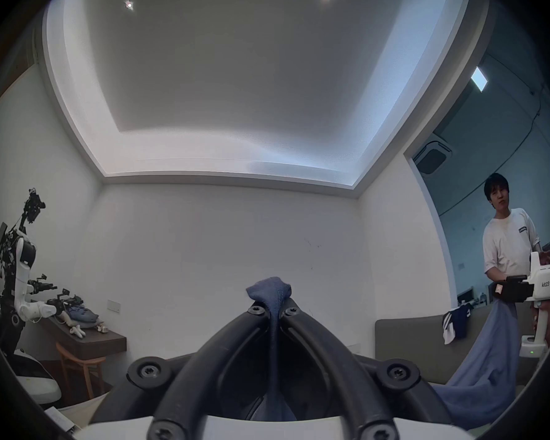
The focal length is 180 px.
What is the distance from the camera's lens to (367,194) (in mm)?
1776

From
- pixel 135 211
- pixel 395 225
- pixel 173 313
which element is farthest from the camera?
pixel 135 211

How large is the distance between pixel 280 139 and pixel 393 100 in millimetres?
1139

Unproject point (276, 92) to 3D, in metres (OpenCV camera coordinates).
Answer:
(0.011, -0.979, 1.130)

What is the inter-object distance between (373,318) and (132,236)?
8.138 ft

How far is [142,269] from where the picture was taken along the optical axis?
1.249 metres

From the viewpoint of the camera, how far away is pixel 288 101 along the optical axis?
1.203 m

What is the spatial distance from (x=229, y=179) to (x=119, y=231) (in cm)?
130.1

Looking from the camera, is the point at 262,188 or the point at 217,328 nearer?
the point at 217,328

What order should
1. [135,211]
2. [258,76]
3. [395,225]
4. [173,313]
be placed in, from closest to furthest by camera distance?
[258,76] < [173,313] < [395,225] < [135,211]

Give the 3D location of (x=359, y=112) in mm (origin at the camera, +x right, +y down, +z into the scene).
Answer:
(746, -955, 1256)

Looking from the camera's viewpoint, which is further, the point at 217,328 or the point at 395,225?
the point at 395,225

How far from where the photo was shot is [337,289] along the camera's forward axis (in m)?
1.450

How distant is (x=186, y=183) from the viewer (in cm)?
170.9

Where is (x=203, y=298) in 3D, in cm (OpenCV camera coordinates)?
(-57.9, 63.6, 125.6)

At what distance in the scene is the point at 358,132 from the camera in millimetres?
1463

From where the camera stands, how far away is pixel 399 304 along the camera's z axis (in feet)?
3.652

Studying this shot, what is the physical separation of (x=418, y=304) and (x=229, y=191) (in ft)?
6.483

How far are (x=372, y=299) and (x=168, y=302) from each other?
185.4cm

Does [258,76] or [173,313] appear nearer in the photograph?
[258,76]

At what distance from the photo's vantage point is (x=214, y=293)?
129.6 centimetres

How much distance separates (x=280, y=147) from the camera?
1.671 metres

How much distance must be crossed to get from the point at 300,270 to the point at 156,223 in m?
1.442
